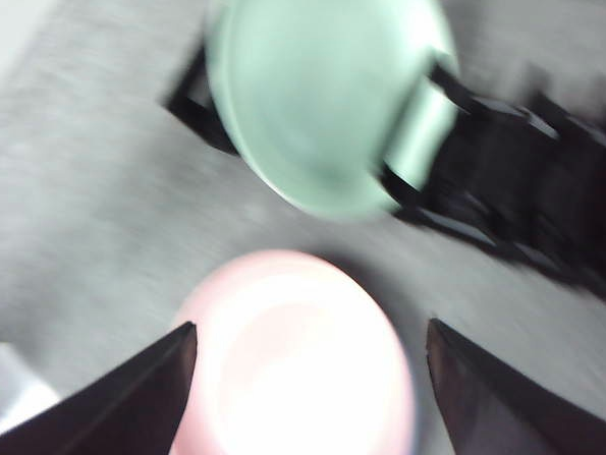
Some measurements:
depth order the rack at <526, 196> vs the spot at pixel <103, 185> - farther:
the spot at pixel <103, 185>
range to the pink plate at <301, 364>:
369 mm
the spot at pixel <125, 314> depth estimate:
468 mm
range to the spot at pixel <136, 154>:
546 mm
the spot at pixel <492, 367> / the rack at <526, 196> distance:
258 mm
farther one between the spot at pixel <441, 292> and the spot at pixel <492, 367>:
the spot at pixel <441, 292>
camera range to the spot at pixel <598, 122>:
305 mm
